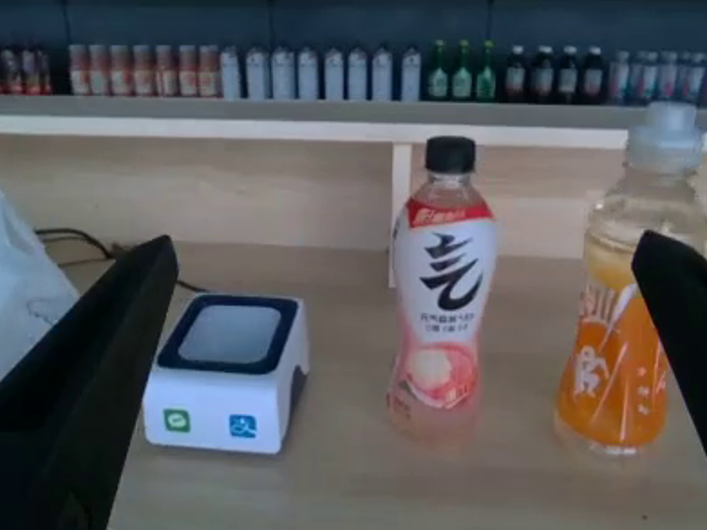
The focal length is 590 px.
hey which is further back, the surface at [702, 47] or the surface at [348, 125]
the surface at [702, 47]

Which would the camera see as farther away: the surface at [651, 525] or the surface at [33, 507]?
the surface at [651, 525]

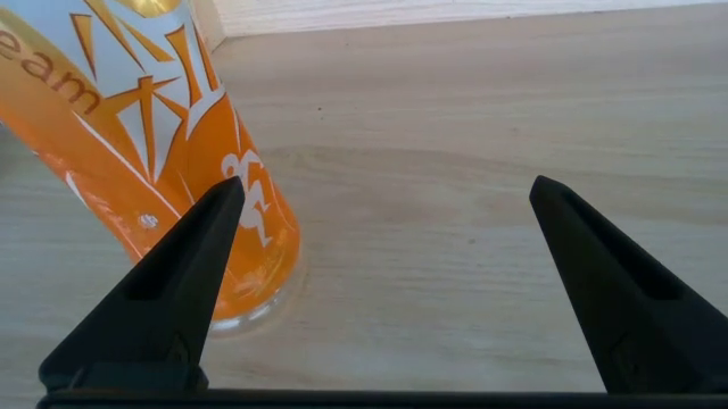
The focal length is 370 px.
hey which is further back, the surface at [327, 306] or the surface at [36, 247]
the surface at [36, 247]

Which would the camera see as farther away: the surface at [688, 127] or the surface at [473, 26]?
the surface at [473, 26]

